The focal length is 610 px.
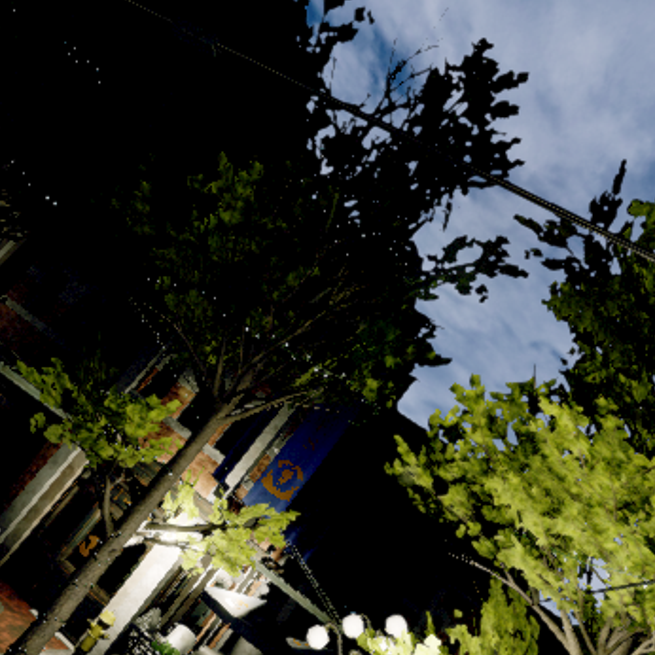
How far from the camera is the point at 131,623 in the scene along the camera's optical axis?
965 centimetres

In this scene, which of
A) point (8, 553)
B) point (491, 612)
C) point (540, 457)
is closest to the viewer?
point (540, 457)

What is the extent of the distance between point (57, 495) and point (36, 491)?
1.26 ft

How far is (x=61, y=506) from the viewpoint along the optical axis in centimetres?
1104

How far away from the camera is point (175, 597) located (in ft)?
40.3

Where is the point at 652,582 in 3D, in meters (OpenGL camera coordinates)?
(2.47, -1.98, -4.57)

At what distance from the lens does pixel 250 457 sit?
1100 centimetres

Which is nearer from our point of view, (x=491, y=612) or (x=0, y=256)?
(x=491, y=612)

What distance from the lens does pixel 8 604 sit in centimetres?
947

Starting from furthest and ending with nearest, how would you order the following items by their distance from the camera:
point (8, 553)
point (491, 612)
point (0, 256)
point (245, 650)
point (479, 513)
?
point (479, 513) > point (245, 650) > point (0, 256) > point (8, 553) > point (491, 612)

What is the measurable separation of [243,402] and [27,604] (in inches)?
235

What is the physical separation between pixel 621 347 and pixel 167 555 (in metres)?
7.89

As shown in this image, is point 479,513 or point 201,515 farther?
point 479,513

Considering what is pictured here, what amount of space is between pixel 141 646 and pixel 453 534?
18.8 metres

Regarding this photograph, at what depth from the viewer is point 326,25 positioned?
8.71 m

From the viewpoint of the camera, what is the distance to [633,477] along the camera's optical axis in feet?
16.4

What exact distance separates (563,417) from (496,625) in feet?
10.0

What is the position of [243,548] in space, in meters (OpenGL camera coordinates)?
(-1.32, -3.48, -8.90)

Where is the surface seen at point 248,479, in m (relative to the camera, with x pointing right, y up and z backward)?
(-1.51, -2.95, -11.04)

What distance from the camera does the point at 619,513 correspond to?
5401 millimetres

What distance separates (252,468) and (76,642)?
14.6ft

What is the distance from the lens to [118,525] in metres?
7.54
